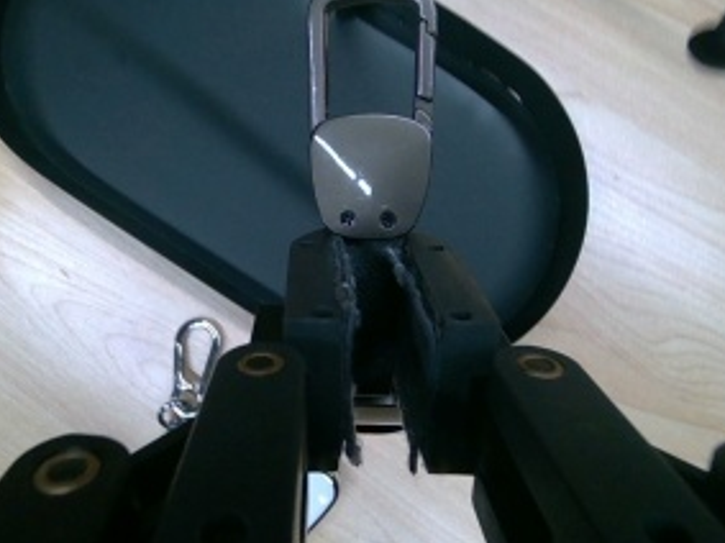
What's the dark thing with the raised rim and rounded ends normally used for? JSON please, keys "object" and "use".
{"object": "tray", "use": "holding or carrying items"}
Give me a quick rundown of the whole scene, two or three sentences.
A black two-jaw gripper is in the foreground with a gunmetal carabiner keychain at its fingertips, over a dark tray with rounded ends. The tray sits on a light wood-grain surface. A shiny silver clasp lies on the surface to the left, with part of a pale, dark-edged object showing below the gripper.
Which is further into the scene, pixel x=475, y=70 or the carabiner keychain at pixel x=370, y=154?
Pixel x=475, y=70
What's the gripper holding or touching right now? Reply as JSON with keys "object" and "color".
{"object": "carabiner keychain", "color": "dark silver/gunmetal"}
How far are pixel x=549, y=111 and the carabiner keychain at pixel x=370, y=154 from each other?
About 18.1 centimeters
